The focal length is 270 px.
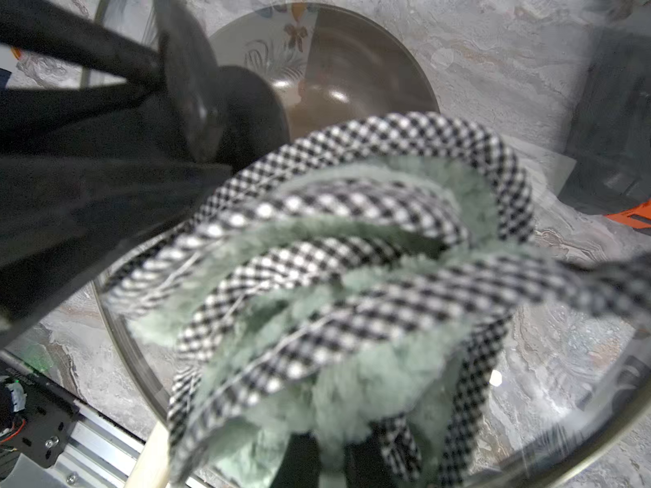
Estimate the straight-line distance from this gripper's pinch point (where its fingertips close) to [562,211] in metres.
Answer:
0.373

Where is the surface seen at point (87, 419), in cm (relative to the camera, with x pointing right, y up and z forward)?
(-30.3, -20.9, 36.3)

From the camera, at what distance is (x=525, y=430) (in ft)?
1.001

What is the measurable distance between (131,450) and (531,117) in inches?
25.09

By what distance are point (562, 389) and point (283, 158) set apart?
404 millimetres

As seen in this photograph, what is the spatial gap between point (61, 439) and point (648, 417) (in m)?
0.691

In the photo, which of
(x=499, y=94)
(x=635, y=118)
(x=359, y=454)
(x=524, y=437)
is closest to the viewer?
(x=359, y=454)

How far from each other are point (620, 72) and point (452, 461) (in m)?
0.401

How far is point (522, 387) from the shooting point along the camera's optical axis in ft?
1.013

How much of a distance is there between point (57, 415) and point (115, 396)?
0.072 meters

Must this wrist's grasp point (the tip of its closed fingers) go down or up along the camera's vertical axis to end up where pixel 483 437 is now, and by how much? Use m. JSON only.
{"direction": "down", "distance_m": 0.157}

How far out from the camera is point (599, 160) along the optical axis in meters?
0.261

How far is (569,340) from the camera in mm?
308

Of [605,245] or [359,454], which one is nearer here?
[359,454]

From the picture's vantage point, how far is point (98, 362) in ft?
1.207

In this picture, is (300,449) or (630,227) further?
(630,227)

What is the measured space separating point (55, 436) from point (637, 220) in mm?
709

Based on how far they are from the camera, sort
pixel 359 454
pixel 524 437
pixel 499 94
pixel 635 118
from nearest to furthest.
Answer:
1. pixel 359 454
2. pixel 635 118
3. pixel 524 437
4. pixel 499 94

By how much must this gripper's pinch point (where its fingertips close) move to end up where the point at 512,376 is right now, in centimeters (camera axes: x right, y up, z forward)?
(21.3, -9.3, 21.4)

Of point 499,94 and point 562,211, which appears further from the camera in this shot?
point 499,94

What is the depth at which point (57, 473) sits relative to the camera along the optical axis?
0.359 meters

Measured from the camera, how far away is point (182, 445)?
0.237ft

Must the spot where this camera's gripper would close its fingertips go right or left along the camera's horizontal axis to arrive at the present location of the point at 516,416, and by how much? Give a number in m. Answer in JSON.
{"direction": "right", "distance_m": 0.215}

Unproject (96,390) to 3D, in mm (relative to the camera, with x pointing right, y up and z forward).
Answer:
(-294, -176, 365)

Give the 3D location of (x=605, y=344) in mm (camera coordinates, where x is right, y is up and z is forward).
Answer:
(321, -107, 303)

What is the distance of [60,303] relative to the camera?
85 mm

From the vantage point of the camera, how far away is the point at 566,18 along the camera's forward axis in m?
0.342
